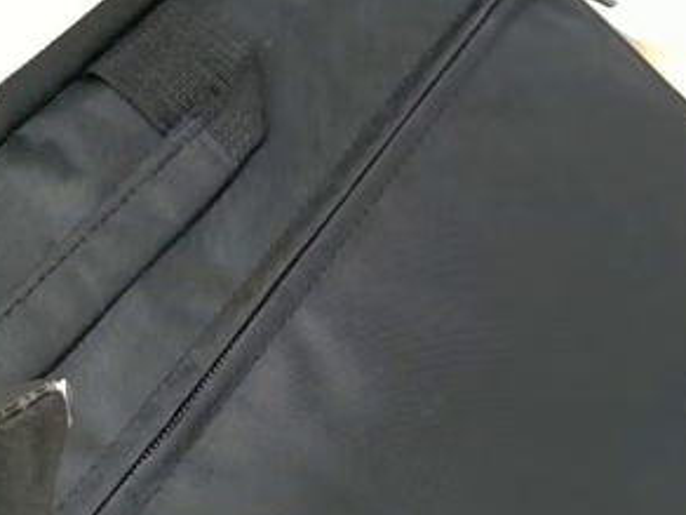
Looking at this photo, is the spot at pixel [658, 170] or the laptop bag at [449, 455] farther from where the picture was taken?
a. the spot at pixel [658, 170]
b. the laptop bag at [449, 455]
a
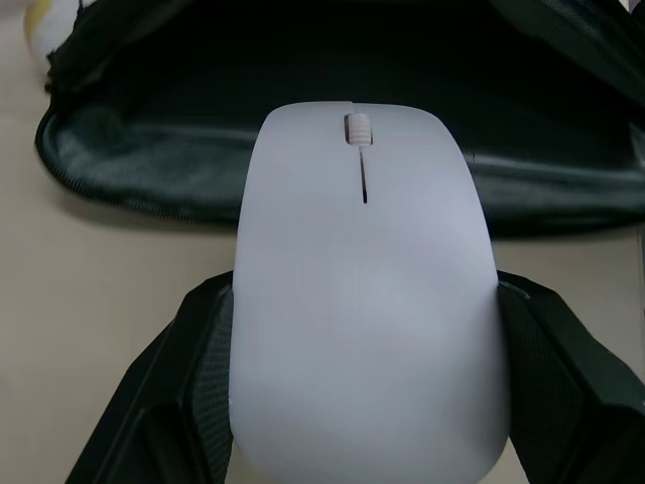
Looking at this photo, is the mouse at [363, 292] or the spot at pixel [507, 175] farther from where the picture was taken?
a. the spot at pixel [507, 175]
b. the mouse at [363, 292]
a
